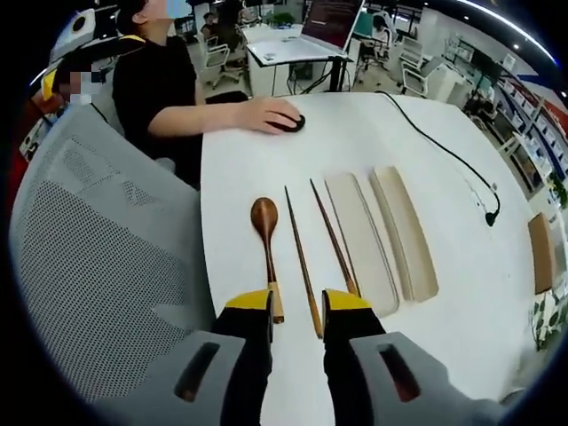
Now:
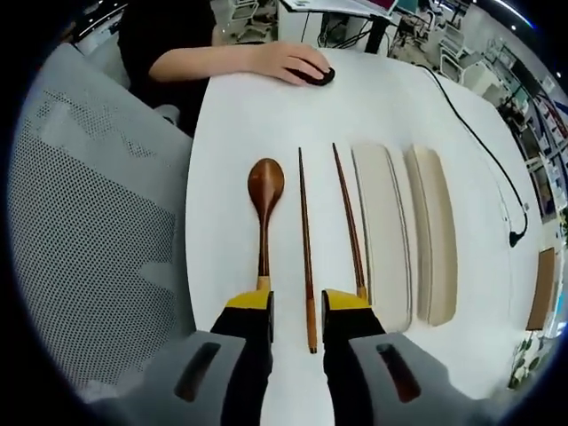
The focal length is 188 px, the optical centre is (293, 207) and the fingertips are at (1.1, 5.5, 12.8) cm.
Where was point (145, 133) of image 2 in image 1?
[154, 184]
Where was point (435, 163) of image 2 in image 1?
[396, 178]
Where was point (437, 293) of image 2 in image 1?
[415, 276]
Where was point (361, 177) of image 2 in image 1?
[335, 201]
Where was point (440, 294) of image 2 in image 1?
[419, 276]
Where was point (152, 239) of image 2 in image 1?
[163, 282]
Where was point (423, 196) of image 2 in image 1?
[388, 206]
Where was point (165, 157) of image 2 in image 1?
[173, 207]
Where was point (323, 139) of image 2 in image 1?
[302, 176]
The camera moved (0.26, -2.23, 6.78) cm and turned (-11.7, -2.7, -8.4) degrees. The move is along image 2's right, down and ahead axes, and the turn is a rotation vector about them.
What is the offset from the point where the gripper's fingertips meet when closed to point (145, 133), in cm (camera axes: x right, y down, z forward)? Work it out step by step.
Match in image 1: (154, 184)
Lens distortion: too large to triangulate
Depth ≈ 17.3 cm
Right of the camera ≈ -19.1 cm
Down from the camera ≈ -9.6 cm
From the fingertips = (right, down, depth) − fingertips = (-19.1, -9.6, 17.3) − (1.1, 5.5, 12.8) = (-20.2, -15.1, 4.5) cm
If I closed now, would that point be between the fingertips? no
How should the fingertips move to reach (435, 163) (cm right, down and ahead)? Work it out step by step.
Match in image 1: (396, 178)
Lens distortion: too large to triangulate
Depth ≈ 20.8 cm
Right of the camera ≈ 20.3 cm
Down from the camera ≈ -6.3 cm
From the fingertips = (right, down, depth) − fingertips = (20.3, -6.3, 20.8) − (1.1, 5.5, 12.8) = (19.2, -11.8, 8.0) cm
If I closed now, would that point be between the fingertips? no
